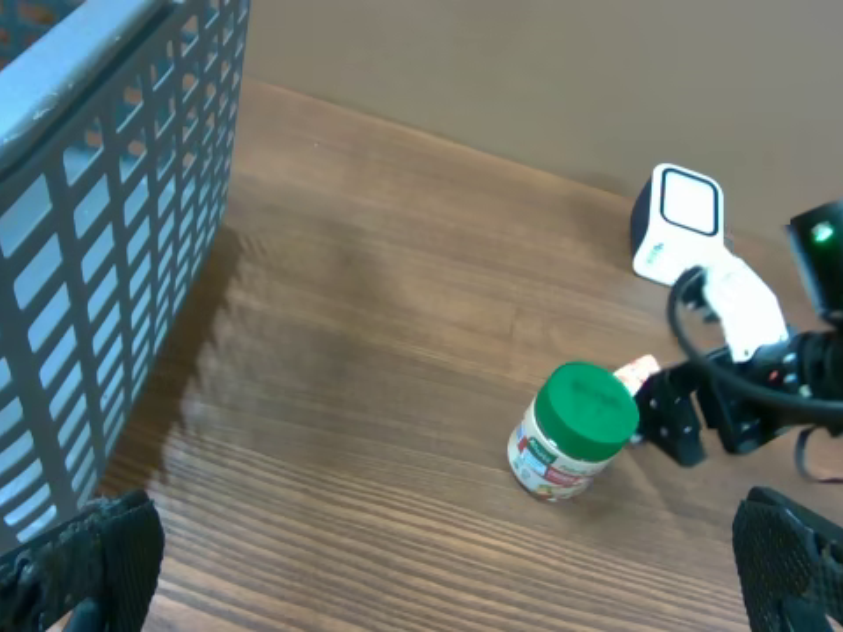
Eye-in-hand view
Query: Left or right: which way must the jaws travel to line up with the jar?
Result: Right
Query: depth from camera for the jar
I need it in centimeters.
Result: 36.2 cm
